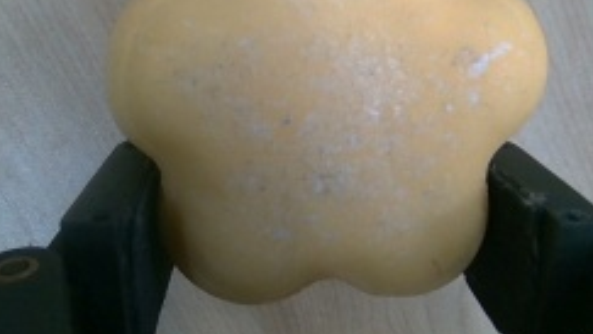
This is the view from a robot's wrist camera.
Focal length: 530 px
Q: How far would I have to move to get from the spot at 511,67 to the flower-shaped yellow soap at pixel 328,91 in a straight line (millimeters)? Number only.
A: 26
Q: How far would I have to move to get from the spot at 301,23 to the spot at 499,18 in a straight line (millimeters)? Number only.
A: 28
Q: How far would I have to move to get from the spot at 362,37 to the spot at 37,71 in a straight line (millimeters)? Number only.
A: 64
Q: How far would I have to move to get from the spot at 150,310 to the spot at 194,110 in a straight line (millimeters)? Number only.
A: 29
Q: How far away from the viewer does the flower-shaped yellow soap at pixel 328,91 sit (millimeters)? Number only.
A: 68
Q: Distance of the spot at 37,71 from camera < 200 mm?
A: Yep.
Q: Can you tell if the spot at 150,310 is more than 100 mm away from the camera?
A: Nope.
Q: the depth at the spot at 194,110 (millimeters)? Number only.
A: 69
